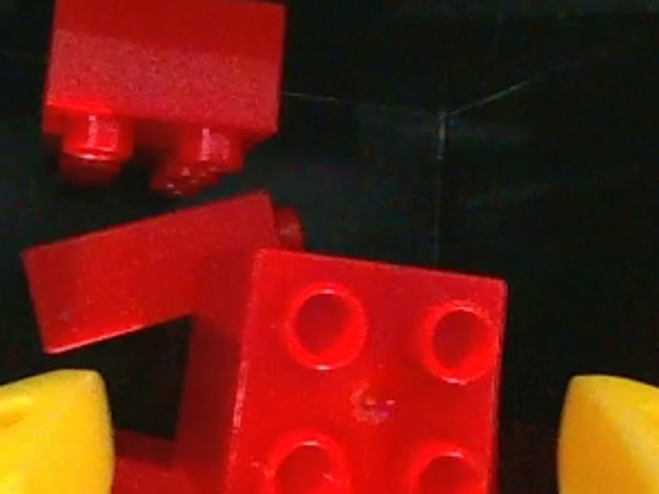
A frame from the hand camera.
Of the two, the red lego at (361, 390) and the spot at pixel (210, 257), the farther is the spot at pixel (210, 257).
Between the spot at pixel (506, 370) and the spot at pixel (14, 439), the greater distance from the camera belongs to the spot at pixel (506, 370).
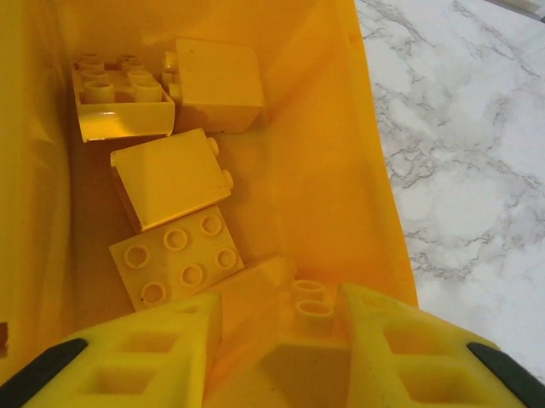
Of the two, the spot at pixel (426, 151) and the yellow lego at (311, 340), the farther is the spot at pixel (426, 151).
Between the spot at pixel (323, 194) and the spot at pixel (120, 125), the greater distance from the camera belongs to the spot at pixel (323, 194).
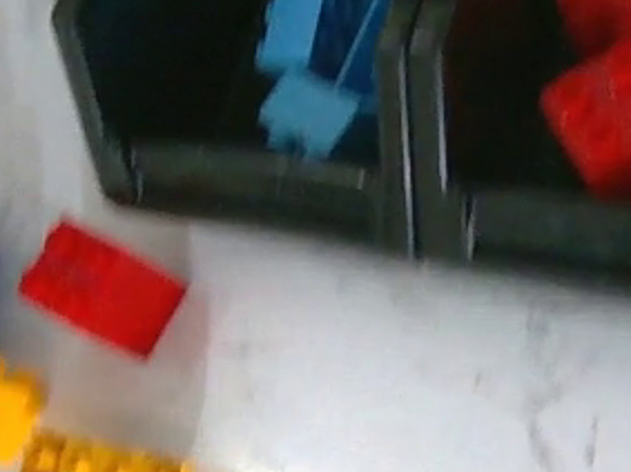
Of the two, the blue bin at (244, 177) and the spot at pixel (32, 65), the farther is the spot at pixel (32, 65).
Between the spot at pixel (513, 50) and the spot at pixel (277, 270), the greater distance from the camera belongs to the spot at pixel (277, 270).
